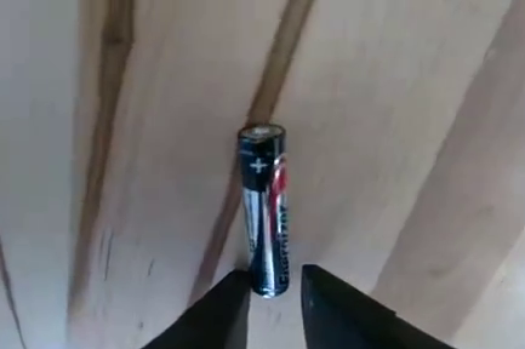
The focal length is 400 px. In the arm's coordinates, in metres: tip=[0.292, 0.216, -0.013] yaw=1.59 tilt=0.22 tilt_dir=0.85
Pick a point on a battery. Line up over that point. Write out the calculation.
Battery: pixel (262, 209)
Where the gripper would land: (279, 286)
Offset right in the image ≈ -0.006 m
Offset up in the image ≈ 0.028 m
Image right, in the arm's axes = (cos(yaw), sin(yaw)) = (cos(1.59), sin(1.59)) = (-0.019, 1.000)
Image up, in the arm's axes = (-sin(yaw), cos(yaw)) = (-1.000, -0.019)
Move = offset right × image right + offset up × image up = -0.006 × (-0.019, 1.000) + 0.028 × (-1.000, -0.019) = (-0.028, -0.007) m
Goal = tip + move = (0.292, 0.216) + (-0.028, -0.007) = (0.264, 0.209) m
Length of the move = √((-0.028)² + (-0.007)²) = 0.029 m
Already lined up (within 0.02 m)? 0.029 ≥ 0.02, so no
